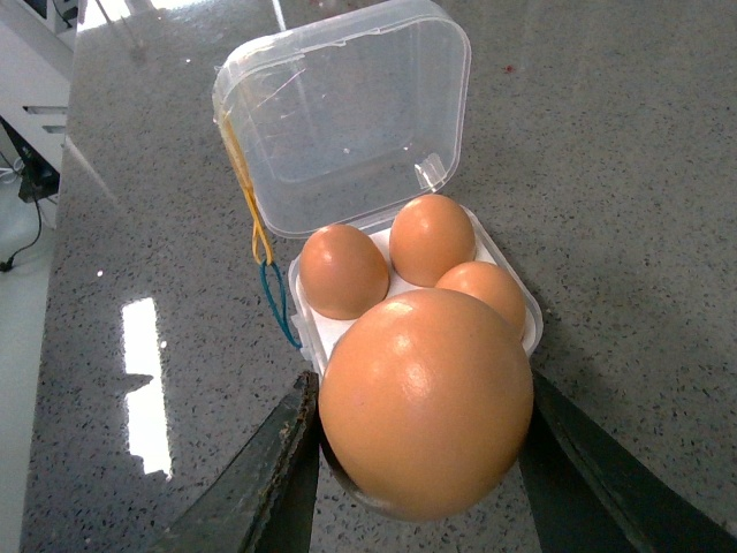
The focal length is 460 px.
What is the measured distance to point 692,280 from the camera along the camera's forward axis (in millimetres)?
238

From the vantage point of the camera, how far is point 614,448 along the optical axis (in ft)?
0.24

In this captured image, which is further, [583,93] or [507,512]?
[583,93]

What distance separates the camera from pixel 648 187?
279 mm

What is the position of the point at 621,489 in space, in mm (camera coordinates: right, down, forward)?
(36, 30, 65)

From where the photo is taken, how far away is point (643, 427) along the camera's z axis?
19.6 cm

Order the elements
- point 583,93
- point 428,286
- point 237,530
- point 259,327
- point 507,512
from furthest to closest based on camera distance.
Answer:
point 583,93 → point 259,327 → point 428,286 → point 507,512 → point 237,530

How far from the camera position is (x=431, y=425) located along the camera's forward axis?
0.251 ft

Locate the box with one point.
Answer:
(347, 115)

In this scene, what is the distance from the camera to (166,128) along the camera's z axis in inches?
15.80

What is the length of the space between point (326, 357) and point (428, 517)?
0.12m

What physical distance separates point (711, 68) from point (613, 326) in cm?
26.5

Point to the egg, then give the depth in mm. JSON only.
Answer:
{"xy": [426, 403], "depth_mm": 77}

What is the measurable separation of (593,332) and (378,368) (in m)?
0.18

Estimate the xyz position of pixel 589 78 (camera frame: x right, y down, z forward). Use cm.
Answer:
(17.1, -15.9, 35.4)

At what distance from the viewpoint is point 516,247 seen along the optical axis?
0.26m

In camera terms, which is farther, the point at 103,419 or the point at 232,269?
the point at 232,269

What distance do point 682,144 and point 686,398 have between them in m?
0.19

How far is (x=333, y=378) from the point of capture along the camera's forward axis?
0.287 ft
